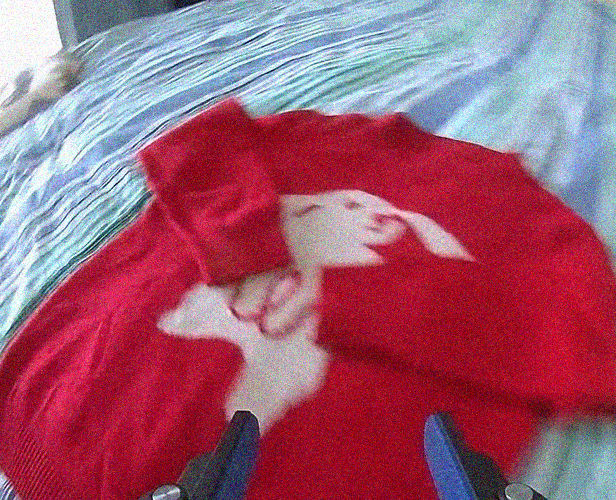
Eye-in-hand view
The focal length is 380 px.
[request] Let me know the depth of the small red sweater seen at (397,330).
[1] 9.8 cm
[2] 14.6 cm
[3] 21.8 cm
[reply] 3
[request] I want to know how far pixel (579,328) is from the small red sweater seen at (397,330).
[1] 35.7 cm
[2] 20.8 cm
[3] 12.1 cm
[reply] 3
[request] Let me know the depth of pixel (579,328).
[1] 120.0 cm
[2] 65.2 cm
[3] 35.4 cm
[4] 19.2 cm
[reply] 4
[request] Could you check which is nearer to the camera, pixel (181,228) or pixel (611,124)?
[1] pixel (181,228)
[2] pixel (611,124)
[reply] 1
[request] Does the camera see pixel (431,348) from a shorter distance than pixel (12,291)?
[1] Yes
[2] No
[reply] 1
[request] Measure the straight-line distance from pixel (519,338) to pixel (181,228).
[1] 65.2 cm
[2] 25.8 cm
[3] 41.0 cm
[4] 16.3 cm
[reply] 2
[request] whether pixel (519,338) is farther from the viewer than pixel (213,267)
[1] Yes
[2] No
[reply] 2
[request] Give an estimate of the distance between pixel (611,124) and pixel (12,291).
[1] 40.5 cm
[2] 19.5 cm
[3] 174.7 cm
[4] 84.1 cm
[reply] 4
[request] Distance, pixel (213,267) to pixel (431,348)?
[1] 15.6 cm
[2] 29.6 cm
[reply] 1
